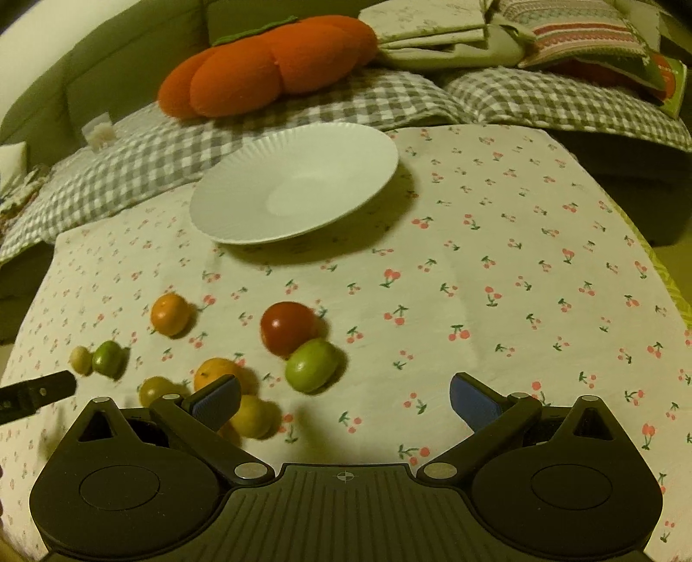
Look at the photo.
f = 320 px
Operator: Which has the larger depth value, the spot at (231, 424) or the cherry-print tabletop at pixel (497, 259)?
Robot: The farther one is the cherry-print tabletop at pixel (497, 259).
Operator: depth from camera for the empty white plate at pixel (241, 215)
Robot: Depth: 29.9 cm.
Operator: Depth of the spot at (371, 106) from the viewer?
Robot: The depth is 37.2 cm.
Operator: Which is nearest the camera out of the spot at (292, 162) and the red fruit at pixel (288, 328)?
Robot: Closer: the red fruit at pixel (288, 328)
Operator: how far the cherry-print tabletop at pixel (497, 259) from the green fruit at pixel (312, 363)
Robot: Around 16.2 cm.
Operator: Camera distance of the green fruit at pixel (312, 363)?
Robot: I'd estimate 18.5 cm.
